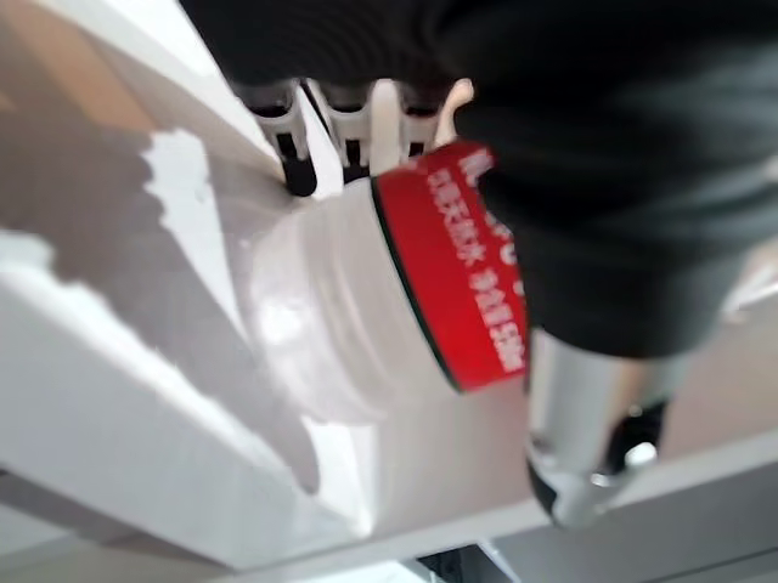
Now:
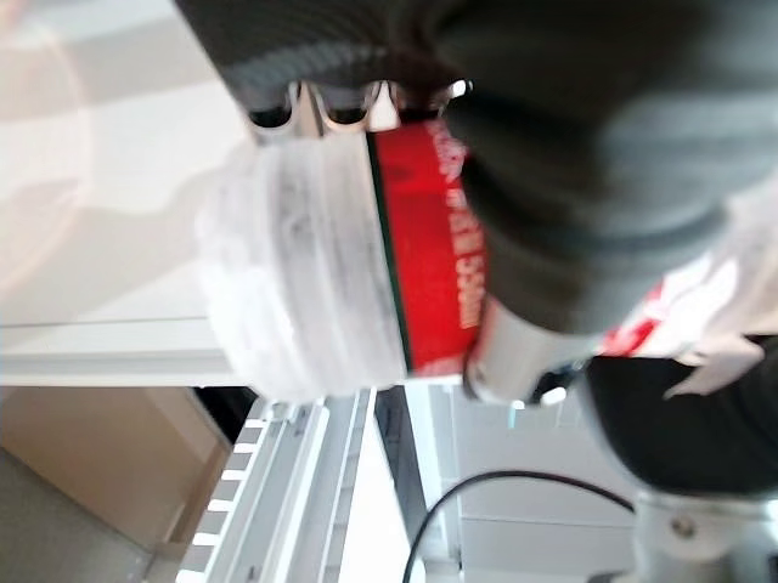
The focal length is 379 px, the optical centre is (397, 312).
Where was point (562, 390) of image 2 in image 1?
on the gripper
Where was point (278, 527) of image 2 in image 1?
out of view
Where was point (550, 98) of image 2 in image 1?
on the gripper
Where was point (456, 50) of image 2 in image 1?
on the gripper
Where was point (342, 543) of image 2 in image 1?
out of view
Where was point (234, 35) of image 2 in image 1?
on the gripper
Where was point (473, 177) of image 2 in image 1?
on the gripper
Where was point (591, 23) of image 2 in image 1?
on the gripper
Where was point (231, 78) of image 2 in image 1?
on the gripper
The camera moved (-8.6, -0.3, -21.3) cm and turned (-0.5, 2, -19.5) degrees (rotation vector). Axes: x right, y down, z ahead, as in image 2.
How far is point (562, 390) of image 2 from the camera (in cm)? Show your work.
Match in image 1: it moves with the camera, so can't triangulate
Depth ≈ 9.5 cm
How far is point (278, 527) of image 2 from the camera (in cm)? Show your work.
Match in image 1: out of view, so can't triangulate
Depth ≈ 33.3 cm
